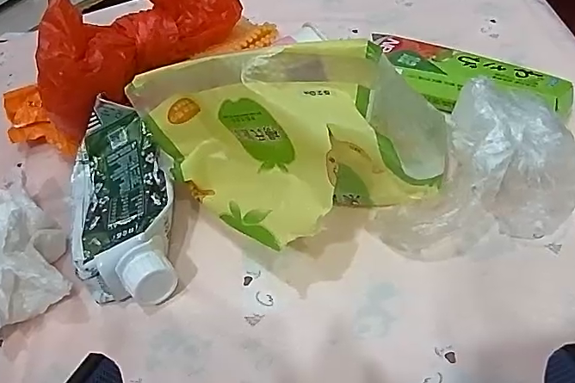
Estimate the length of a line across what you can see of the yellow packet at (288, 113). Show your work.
True span ≈ 8.4 cm
Endpoints: (265, 49), (325, 213)
Span in pixels = sqrt((325 - 265)^2 + (213 - 49)^2) = 175 px
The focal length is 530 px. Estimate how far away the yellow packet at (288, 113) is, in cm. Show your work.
Depth = focal length * true span / span in pixels = 530 * 8.4 / 175 = 25.4 cm
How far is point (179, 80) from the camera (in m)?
0.269
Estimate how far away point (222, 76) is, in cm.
25.6
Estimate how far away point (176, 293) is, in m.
0.285
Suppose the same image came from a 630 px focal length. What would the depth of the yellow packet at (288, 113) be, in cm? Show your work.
Depth = focal length * true span / span in pixels = 630 * 8.4 / 175 = 30.2 cm
